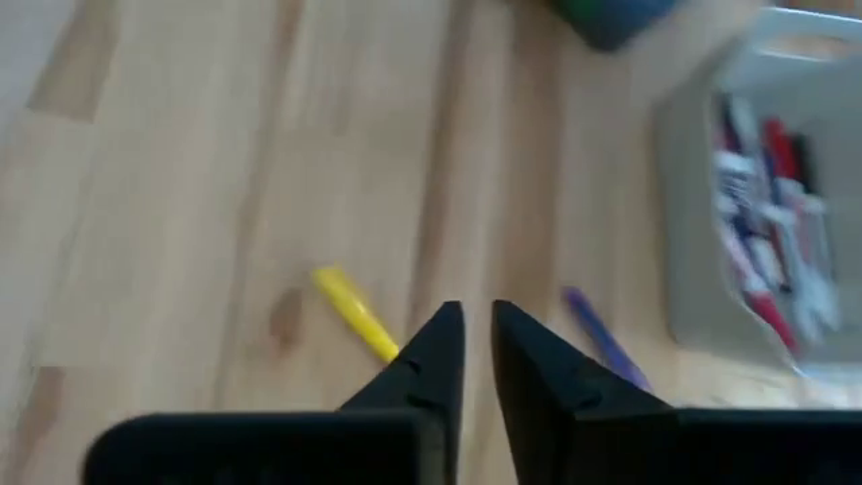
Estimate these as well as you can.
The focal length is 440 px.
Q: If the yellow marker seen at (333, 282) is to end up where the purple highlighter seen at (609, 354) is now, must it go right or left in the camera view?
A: right
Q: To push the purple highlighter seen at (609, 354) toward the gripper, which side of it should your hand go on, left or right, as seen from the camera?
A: right
